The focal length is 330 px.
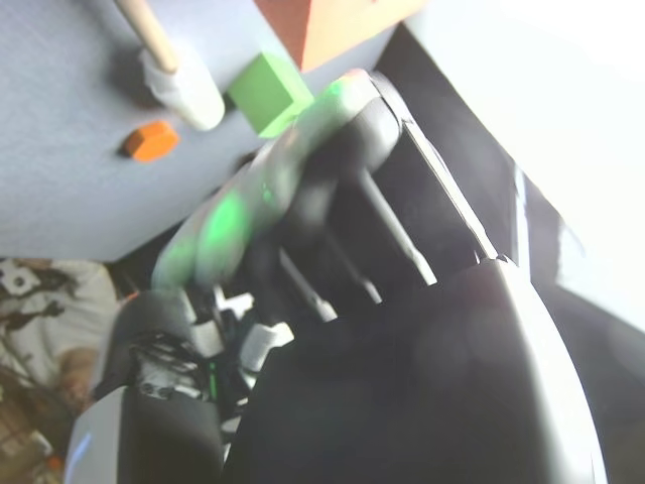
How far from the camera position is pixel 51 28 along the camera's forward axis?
19.2 cm

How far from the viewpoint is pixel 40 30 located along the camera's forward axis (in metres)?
0.189

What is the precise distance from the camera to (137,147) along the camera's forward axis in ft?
1.123

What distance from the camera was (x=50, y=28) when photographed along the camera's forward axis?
0.192 meters

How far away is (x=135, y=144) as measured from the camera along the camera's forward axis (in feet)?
1.124
